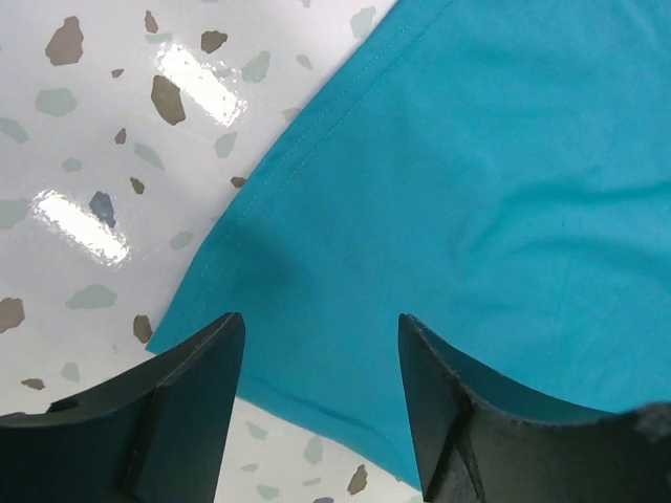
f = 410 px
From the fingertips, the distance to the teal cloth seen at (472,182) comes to 13 cm.
